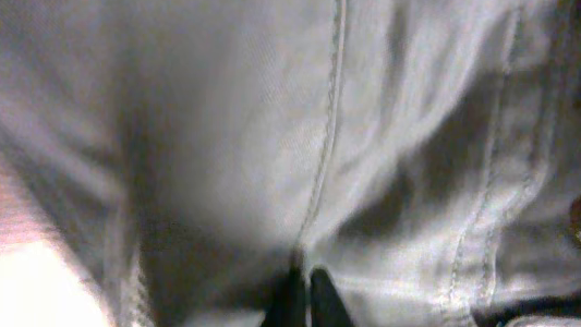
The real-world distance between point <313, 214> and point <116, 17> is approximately 8 centimeters.
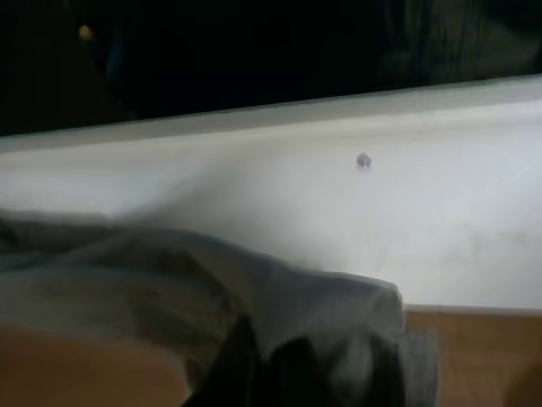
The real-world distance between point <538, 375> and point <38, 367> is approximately 88 centimeters.
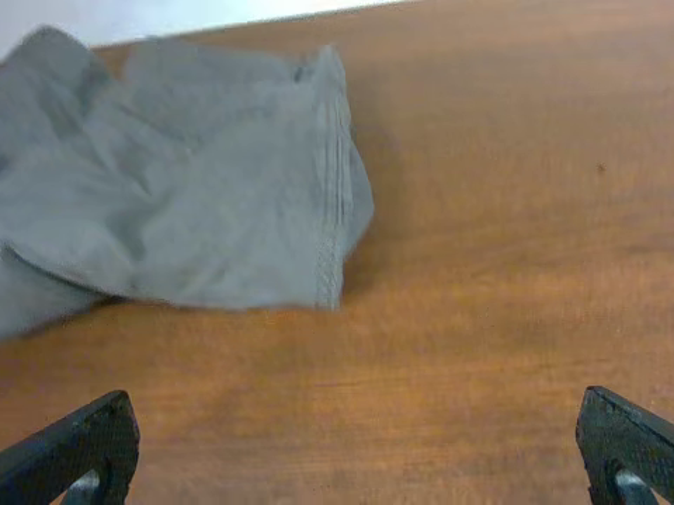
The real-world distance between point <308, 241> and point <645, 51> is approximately 37 centimeters.
